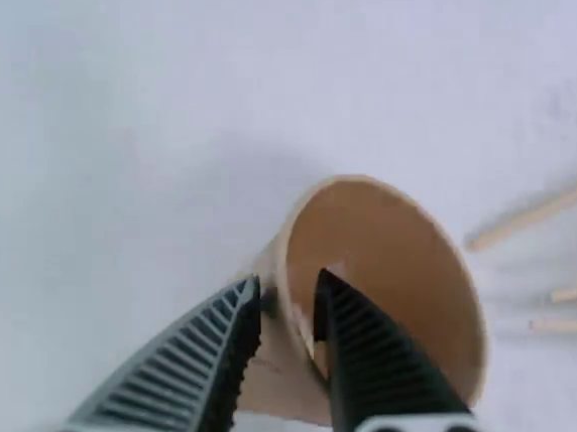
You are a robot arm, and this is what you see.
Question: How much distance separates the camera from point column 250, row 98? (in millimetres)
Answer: 186 millimetres

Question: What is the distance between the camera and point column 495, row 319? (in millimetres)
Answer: 183 millimetres

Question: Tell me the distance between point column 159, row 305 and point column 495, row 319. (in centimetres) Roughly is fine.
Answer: 14 centimetres

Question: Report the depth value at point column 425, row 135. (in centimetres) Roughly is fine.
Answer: 18 centimetres

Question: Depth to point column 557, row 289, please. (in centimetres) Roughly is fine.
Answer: 18 centimetres

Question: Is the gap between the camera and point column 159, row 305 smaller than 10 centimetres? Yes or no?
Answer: no

